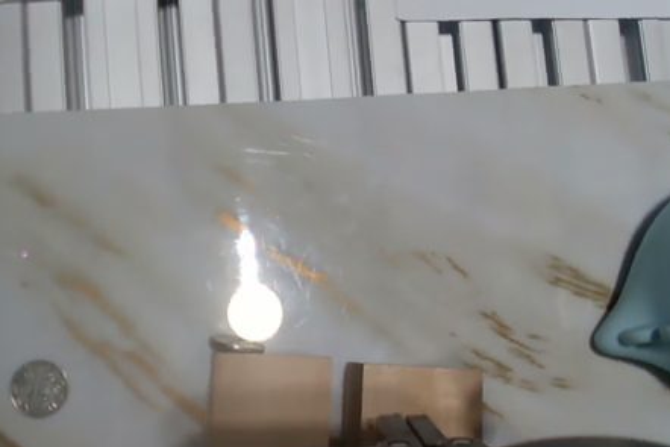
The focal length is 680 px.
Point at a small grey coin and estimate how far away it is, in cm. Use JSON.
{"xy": [38, 385], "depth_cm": 30.5}
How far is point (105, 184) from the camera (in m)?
0.317
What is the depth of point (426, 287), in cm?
32.2
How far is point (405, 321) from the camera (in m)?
0.320
